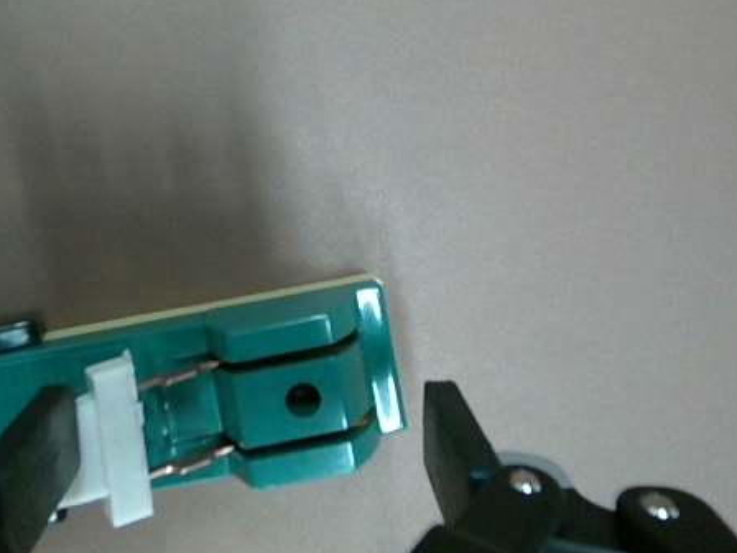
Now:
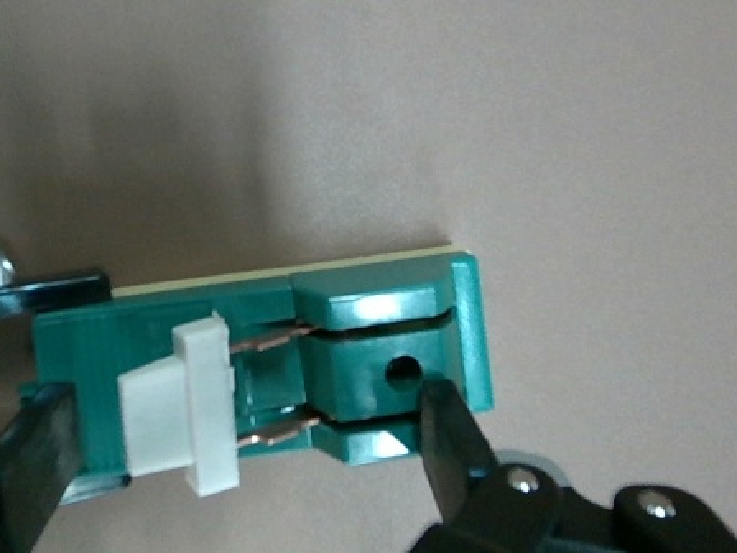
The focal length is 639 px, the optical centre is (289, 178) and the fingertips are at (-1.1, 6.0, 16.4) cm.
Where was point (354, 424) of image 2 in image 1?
[259, 451]
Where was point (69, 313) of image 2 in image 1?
out of view
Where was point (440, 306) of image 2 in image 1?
[336, 334]
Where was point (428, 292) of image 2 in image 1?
[323, 321]
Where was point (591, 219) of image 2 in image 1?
[501, 241]
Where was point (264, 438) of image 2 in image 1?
[177, 468]
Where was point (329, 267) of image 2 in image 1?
[242, 302]
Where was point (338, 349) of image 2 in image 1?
[240, 380]
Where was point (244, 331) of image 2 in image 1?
[160, 367]
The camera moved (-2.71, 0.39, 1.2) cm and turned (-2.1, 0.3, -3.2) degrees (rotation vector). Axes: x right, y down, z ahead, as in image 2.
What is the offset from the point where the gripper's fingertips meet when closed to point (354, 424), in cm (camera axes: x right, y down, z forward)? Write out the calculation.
In image 1: (259, 451)
Lens distortion: small
With the camera's turn undone = (259, 451) rotated by (2.1, -0.3, 3.2) degrees = (242, 422)
Disparity in x = 242 - 354 = -112 px
Pixels from centre = 242 - 289 = -47 px
Depth = (focal length · move right - pixels from centre · move ahead) / disparity = (639 · (-2.71) - (-47) · 1.2) / (-112) = (-1731.69 - (-56.4)) / (-112) = -1675.29 / (-112) = 15.0 cm
Right of the camera = (x - centre x) · depth / focal length = (354 - 289) · 15.0 / 639 = 1.5 cm
Down from the camera = (y - centre y) · depth / focal length = (424 - 178) · 15.0 / 639 = 5.8 cm
Offset = (right, down, depth) - fingertips = (1.5, 5.8, 15.0) - (-1.1, 6.0, 16.4) = (2.6, -0.2, -1.4) cm
Between the fingers? maybe
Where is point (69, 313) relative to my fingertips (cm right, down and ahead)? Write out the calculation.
In image 1: out of view, so can't triangulate
Depth ≈ 16.3 cm
Right of the camera = (x - centre x) · depth / focal length = (69 - 289) · 16.3 / 639 = -5.6 cm
Down from the camera = (y - centre y) · depth / focal length = (313 - 178) · 16.3 / 639 = 3.4 cm
Offset = (right, down, depth) - fingertips = (-5.6, 3.4, 16.3) - (-1.1, 6.0, 16.4) = (-4.5, -2.6, -0.1) cm
Between the fingers? no
